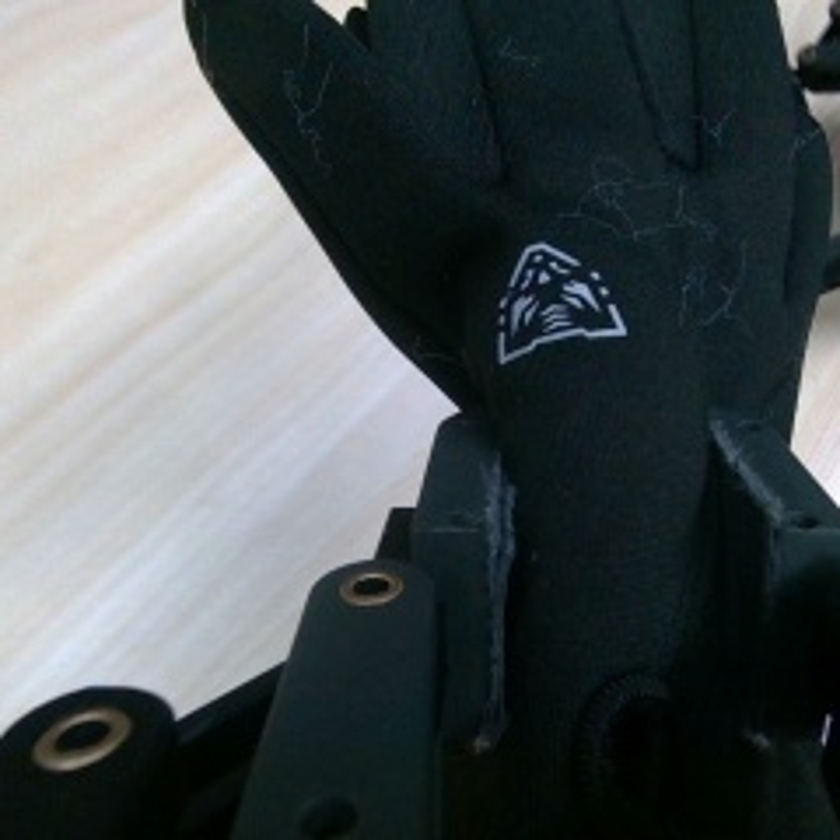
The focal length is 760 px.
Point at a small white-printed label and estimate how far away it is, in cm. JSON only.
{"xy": [561, 306], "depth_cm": 9.2}
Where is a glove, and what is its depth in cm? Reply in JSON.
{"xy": [551, 166], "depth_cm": 10.7}
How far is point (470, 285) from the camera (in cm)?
10.5
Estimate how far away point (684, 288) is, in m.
0.106
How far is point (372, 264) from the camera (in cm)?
11.5
